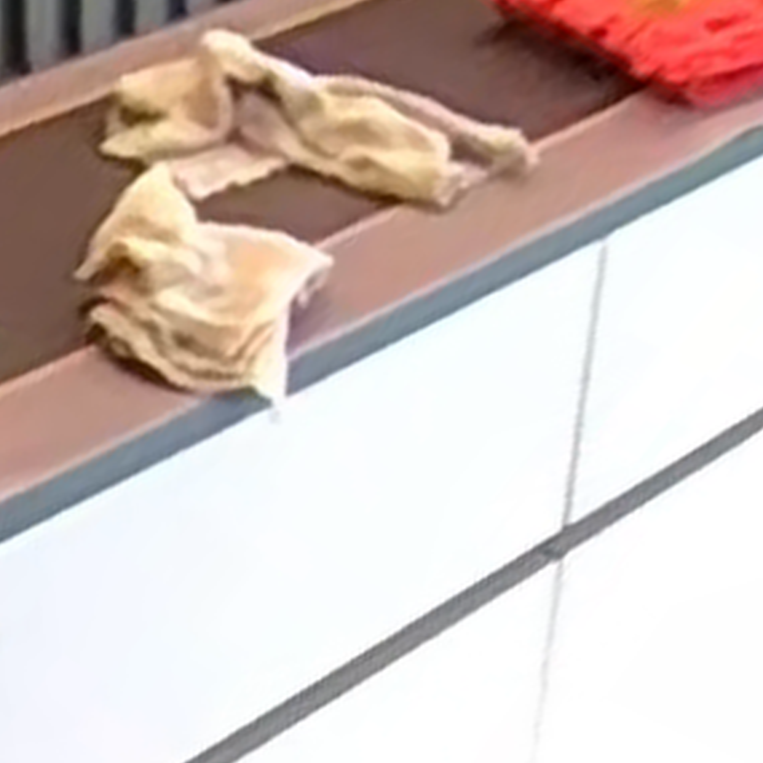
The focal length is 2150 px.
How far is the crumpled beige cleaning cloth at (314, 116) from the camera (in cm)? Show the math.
Edges: (100, 149), (534, 163)
Real span ≈ 20.8 cm
Span in pixels = √((534 - 100)² + (163 - 149)²) = 434 px
Distance = focal length · real span / span in pixels = 2150 · 20.8 / 434 = 103.0 cm
